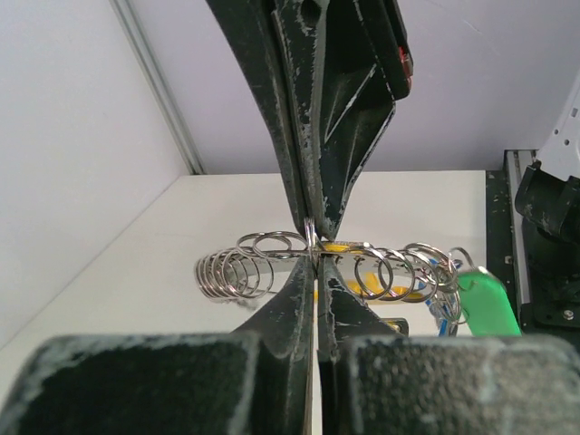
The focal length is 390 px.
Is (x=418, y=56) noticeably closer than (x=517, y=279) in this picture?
No

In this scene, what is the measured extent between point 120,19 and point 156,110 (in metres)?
0.189

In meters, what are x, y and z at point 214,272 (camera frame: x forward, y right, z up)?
(0.169, -0.032, -0.023)

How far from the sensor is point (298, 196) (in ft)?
0.473

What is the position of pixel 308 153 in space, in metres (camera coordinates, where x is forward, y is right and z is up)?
(0.140, 0.007, 0.023)

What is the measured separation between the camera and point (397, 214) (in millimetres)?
656

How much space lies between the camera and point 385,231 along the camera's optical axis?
62.9cm

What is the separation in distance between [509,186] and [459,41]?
26.1 cm

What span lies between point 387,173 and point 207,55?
0.447 meters

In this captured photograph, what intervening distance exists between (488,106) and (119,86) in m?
0.725

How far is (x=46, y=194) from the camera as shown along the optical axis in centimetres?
70.0

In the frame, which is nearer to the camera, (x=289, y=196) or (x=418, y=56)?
(x=289, y=196)

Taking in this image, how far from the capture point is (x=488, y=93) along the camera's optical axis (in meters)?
0.669

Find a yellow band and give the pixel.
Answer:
(376, 286)

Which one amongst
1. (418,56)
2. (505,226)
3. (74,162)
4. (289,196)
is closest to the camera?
(289,196)

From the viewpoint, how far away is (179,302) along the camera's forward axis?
621 mm

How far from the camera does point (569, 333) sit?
1.319 ft

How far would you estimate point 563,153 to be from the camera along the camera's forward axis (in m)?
0.378
